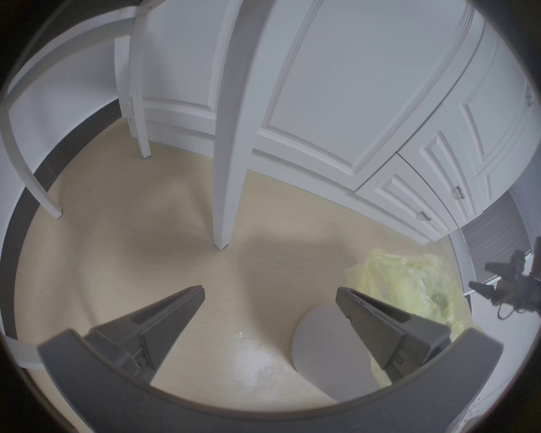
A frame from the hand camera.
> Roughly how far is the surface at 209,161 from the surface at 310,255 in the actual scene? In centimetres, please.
40.0 cm
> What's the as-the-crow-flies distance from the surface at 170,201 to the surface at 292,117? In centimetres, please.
34.7 cm
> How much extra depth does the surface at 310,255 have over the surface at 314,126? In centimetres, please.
6.5 cm
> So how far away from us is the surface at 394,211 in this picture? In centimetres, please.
47.0 cm
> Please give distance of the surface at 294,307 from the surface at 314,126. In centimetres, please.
41.0 cm
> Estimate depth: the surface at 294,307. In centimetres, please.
28.4 cm
